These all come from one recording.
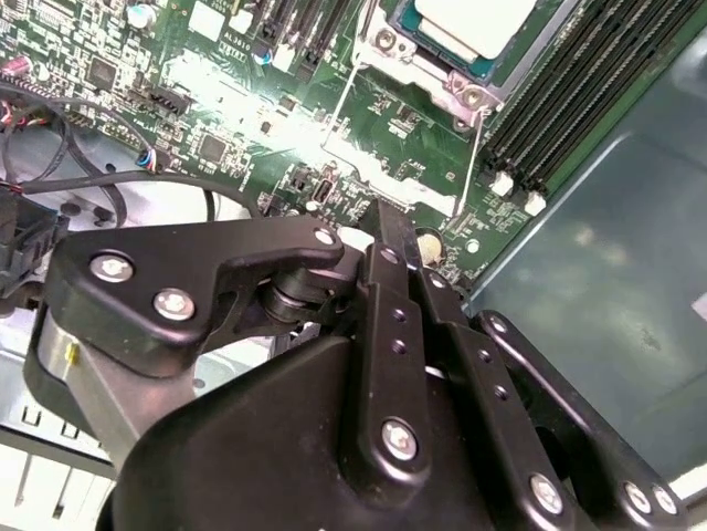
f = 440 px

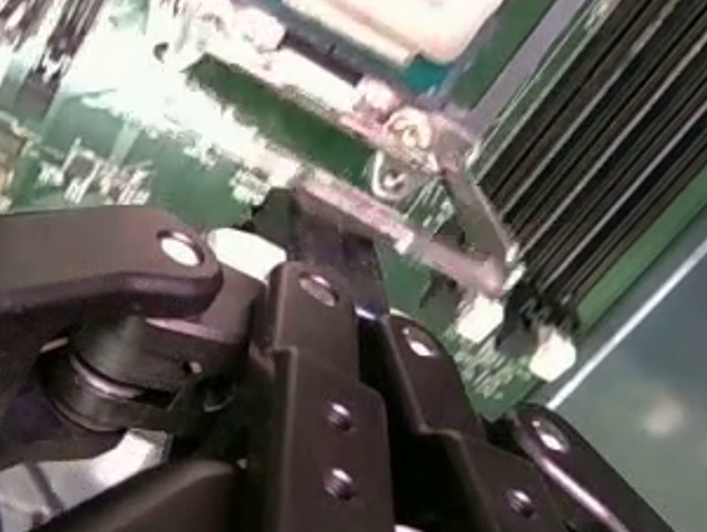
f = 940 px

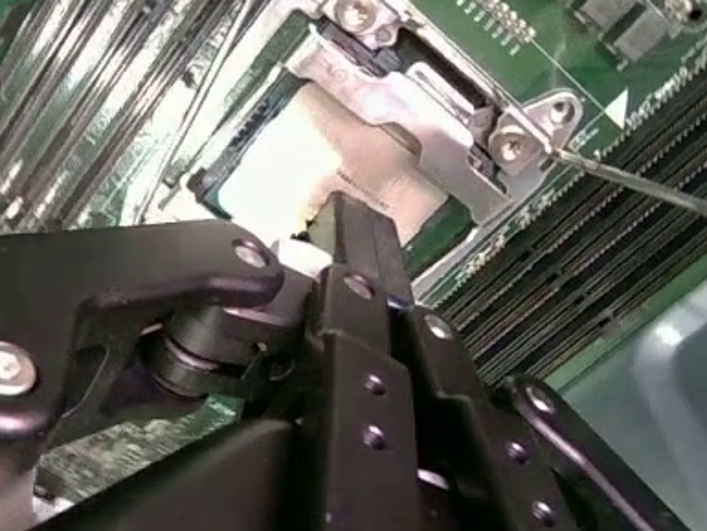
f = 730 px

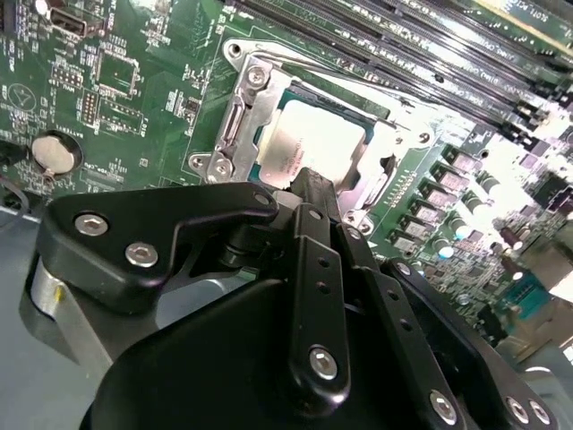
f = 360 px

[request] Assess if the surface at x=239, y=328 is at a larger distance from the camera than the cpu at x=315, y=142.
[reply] no
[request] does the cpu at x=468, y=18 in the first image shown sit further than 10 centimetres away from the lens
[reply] yes
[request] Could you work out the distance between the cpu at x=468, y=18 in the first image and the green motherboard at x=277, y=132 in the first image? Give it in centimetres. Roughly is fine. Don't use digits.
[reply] ten centimetres
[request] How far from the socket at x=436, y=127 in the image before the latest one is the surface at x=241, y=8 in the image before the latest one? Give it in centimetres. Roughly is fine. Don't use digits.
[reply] five centimetres
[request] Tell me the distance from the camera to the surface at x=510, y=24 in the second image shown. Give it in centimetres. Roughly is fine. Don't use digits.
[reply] nineteen centimetres
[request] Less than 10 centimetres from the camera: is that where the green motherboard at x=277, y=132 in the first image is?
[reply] no
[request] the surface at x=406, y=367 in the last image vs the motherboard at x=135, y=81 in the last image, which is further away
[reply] the motherboard at x=135, y=81 in the last image
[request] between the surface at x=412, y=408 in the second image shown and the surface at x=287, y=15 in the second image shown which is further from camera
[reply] the surface at x=287, y=15 in the second image shown
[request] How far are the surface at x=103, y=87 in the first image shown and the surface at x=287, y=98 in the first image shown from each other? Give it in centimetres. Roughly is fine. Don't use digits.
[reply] nine centimetres
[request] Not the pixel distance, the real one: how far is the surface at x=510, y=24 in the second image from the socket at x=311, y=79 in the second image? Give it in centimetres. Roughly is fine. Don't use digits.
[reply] four centimetres
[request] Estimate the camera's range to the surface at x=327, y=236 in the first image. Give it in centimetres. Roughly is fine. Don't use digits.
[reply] twelve centimetres
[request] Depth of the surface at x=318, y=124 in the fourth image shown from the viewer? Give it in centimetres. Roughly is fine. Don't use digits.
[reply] sixteen centimetres
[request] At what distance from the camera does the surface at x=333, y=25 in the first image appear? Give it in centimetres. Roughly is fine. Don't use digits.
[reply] nineteen centimetres
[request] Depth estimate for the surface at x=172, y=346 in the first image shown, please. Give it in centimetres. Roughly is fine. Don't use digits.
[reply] seven centimetres
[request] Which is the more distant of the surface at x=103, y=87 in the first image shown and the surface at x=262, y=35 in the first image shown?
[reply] the surface at x=103, y=87 in the first image shown
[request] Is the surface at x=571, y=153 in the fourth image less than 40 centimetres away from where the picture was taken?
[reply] yes
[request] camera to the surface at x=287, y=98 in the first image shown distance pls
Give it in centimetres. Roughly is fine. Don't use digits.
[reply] twenty-one centimetres
